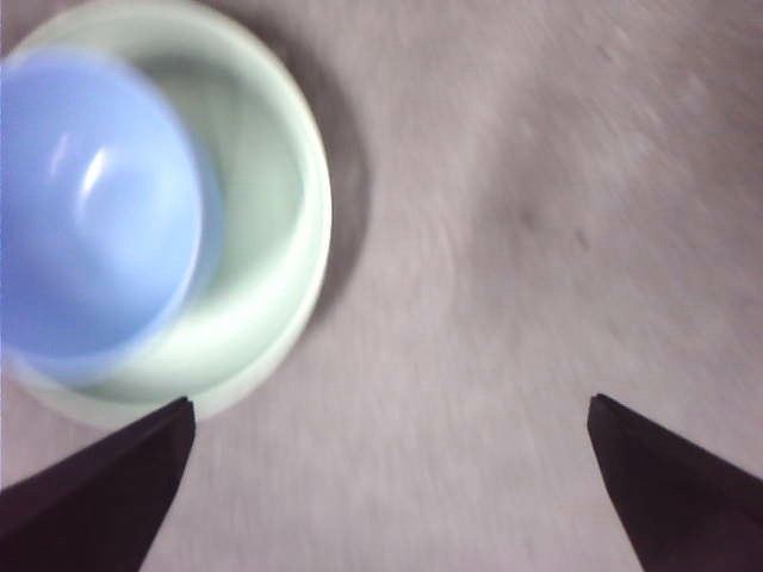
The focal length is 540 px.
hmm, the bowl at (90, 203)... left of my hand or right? left
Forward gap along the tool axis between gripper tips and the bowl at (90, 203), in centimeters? 16.4 centimeters
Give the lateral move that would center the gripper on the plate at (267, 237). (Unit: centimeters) left: 6.0 centimeters
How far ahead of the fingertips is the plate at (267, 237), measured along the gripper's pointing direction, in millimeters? 147 millimeters
